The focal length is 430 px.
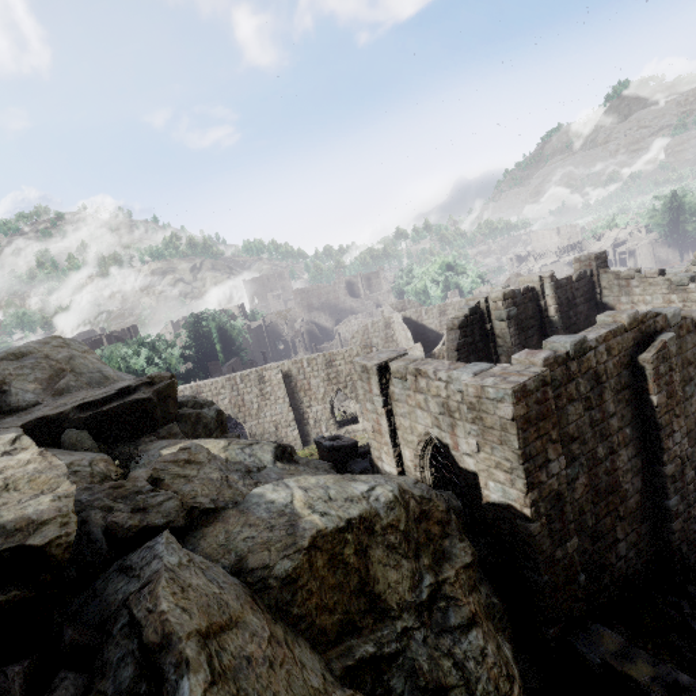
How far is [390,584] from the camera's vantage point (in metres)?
6.75

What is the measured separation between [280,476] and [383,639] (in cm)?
340

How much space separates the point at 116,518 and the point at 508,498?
7.86 metres

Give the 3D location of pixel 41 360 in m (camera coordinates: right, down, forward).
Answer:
(-10.37, 0.42, 14.04)

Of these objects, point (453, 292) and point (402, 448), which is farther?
point (453, 292)

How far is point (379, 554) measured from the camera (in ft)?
22.5

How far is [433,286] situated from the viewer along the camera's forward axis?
244ft

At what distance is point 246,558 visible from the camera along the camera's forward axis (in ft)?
19.8

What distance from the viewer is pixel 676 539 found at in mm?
12584

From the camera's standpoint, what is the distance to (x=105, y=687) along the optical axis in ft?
12.1

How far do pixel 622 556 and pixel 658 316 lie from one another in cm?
647

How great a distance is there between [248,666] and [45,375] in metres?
13.2

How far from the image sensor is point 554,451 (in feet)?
32.1

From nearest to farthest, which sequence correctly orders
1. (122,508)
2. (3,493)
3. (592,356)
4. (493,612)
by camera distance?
(3,493), (122,508), (493,612), (592,356)

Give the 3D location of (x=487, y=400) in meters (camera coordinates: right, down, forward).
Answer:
(2.95, 1.13, 9.51)

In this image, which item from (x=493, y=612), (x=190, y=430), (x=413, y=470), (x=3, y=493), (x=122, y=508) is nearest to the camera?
(x=3, y=493)

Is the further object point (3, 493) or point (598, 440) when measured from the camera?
point (598, 440)

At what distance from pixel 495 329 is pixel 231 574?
1921 centimetres

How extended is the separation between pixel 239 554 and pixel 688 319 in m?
14.0

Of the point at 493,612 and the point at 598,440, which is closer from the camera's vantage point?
the point at 493,612

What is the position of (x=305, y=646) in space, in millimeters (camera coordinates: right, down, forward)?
(-529, 3641, 5373)

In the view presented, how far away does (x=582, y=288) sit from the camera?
26320mm

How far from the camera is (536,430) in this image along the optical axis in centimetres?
943
